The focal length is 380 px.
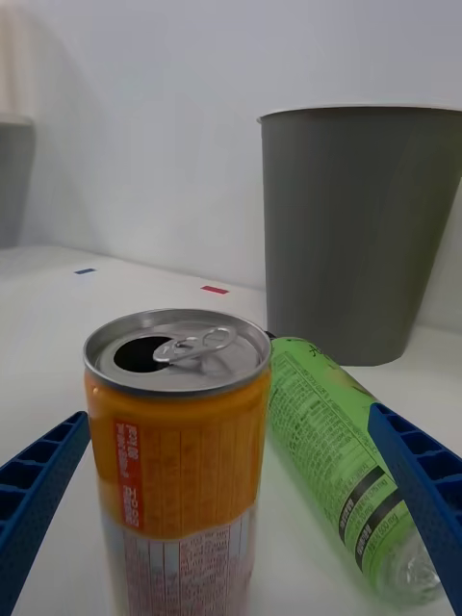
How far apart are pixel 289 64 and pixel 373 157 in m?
0.264

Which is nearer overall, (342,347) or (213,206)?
(342,347)

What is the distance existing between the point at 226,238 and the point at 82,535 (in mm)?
480

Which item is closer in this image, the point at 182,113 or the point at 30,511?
the point at 30,511

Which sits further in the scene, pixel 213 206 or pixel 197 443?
pixel 213 206

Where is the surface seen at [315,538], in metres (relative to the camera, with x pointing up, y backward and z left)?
(-0.121, -0.197, -0.045)

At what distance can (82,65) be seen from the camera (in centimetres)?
66.7

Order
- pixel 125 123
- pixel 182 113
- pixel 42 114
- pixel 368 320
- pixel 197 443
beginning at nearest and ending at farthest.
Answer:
pixel 197 443 < pixel 368 320 < pixel 182 113 < pixel 125 123 < pixel 42 114

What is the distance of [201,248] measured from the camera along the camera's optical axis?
644 mm

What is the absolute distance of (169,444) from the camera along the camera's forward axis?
86mm

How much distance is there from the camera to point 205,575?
0.107 meters

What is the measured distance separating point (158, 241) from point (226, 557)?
62.9 centimetres

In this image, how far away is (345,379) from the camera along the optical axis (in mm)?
227

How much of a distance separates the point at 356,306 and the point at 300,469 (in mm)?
189

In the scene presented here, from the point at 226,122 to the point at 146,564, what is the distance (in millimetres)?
558

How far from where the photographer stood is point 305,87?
0.472m

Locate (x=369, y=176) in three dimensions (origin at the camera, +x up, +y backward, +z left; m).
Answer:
(0.106, -0.302, -0.112)

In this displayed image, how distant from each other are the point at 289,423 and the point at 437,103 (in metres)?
0.391

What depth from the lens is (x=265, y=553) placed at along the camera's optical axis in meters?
0.188

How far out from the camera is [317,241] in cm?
33.8

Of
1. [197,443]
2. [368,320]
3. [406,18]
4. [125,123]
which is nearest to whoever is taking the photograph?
[197,443]

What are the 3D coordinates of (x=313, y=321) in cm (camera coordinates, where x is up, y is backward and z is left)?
(-1.3, -37.0, -8.2)

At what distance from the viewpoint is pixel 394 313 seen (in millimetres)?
361
